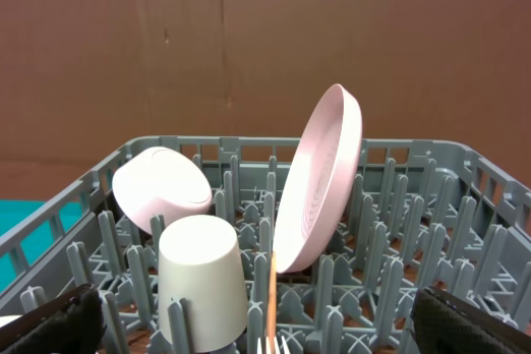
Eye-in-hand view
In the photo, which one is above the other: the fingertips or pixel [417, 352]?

the fingertips

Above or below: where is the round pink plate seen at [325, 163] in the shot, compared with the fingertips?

above

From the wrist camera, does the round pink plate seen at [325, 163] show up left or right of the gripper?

right

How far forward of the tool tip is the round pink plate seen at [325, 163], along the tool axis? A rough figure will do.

approximately 27cm

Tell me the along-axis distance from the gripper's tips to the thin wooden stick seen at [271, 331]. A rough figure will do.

approximately 10cm

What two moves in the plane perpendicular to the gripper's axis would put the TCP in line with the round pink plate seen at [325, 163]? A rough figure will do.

right by 7cm; down by 6cm

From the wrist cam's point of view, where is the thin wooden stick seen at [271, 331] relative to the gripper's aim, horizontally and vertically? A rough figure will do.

right by 1cm; down by 12cm

